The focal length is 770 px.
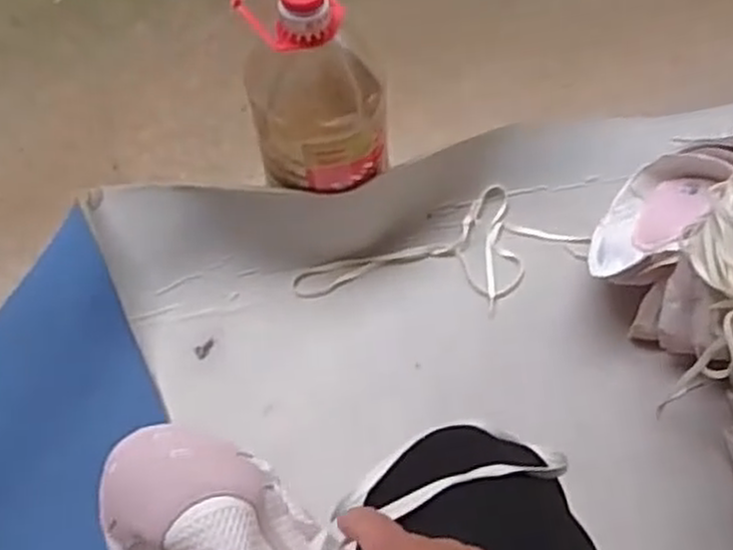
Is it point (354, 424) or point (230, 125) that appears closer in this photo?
point (354, 424)

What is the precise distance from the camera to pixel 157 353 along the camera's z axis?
0.907 m

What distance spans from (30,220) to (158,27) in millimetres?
377

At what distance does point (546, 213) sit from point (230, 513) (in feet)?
2.304

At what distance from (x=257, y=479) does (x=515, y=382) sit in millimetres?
511

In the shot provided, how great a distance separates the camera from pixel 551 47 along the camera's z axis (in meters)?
1.213

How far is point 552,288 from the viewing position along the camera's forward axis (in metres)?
0.929

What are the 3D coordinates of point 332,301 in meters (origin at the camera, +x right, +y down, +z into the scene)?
(-0.038, 0.032, 0.951)

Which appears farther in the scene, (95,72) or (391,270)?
(95,72)

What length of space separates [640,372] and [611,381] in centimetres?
4.3

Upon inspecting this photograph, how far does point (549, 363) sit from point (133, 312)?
47.9cm

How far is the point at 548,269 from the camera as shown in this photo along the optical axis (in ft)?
3.114

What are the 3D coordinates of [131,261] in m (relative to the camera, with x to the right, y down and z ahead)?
(-0.270, -0.017, 0.937)

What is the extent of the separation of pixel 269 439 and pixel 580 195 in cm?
49.4

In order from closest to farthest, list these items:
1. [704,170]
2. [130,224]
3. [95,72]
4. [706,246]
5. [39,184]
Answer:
[706,246] → [704,170] → [130,224] → [39,184] → [95,72]

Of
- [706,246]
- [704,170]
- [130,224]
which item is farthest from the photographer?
[130,224]

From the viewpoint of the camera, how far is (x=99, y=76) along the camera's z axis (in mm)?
1166

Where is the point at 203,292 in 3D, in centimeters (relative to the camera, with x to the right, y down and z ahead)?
(-18.8, 2.1, 94.3)

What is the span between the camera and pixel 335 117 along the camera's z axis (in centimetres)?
78.8

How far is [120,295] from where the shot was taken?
0.921 m

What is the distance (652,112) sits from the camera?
1144 mm

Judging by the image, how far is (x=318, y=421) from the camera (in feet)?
2.885

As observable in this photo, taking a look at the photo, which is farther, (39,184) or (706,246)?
(39,184)
